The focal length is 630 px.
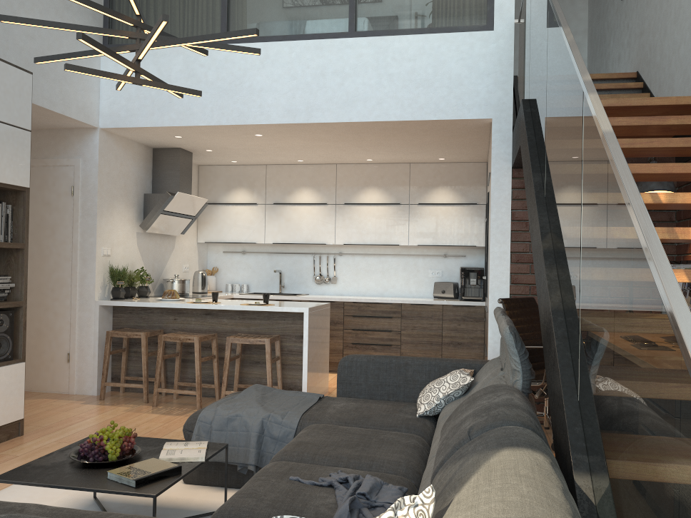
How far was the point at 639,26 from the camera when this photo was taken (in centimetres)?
592

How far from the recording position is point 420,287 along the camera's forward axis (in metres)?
7.50

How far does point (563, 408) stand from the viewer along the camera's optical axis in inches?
73.3

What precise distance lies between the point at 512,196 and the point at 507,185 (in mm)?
93

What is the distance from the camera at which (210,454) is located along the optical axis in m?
2.85

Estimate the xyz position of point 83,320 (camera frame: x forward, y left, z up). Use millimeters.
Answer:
(5713, 2351, -555)

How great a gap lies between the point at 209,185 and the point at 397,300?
2.71 meters

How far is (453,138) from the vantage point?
583 cm

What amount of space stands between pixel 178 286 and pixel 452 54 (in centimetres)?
367

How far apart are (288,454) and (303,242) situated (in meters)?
4.91

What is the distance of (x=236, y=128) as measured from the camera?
18.4 feet

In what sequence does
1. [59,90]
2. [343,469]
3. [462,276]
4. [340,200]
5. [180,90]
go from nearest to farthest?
[343,469] → [180,90] → [59,90] → [462,276] → [340,200]

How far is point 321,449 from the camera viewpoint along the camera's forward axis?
2.72 m

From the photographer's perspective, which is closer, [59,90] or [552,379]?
[552,379]

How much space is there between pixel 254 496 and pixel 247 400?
1346 millimetres

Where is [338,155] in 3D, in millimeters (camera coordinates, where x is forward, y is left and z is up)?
(6830, 80, 1120)

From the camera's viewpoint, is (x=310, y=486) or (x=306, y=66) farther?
(x=306, y=66)

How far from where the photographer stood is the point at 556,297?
2.28 metres

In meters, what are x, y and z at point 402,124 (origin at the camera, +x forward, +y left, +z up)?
(5.29, -0.48, 1.13)

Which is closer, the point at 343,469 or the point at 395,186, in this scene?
the point at 343,469

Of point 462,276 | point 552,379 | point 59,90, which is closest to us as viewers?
point 552,379

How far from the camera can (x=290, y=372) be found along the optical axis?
555 centimetres

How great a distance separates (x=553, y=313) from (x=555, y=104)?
901mm
